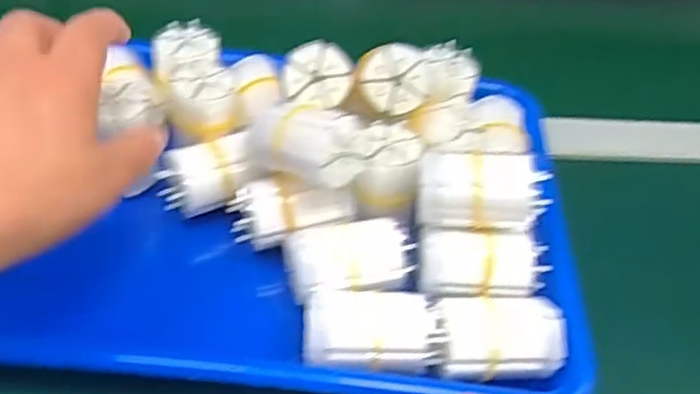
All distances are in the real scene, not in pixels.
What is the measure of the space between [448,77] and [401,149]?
0.076 m

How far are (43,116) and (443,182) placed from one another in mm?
186

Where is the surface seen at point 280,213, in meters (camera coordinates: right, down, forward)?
(-0.037, 0.009, 0.372)

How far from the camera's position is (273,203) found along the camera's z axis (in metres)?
0.373

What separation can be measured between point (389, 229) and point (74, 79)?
0.172 metres

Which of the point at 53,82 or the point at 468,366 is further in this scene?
the point at 468,366

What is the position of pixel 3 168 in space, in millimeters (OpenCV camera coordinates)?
(-124, -10, 250)

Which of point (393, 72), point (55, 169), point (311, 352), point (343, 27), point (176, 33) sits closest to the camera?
point (55, 169)

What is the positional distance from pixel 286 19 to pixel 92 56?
1.607m

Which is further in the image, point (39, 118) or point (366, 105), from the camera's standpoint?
point (366, 105)

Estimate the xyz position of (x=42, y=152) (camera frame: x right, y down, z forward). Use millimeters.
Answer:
(-116, -17, 262)

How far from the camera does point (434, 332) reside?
325 mm

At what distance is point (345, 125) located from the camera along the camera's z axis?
1.147 ft

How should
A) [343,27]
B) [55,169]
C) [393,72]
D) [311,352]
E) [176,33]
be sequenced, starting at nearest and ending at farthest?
[55,169] < [311,352] < [393,72] < [176,33] < [343,27]

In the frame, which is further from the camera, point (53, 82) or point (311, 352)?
point (311, 352)

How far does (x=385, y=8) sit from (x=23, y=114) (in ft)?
5.861

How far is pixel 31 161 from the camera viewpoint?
25.8cm

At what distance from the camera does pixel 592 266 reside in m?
0.873

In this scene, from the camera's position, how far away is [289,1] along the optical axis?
1818 millimetres

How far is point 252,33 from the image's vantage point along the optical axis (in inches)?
71.78

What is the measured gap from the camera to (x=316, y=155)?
345 millimetres

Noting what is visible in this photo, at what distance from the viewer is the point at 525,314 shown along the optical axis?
0.337m

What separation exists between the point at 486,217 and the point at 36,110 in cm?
21.4
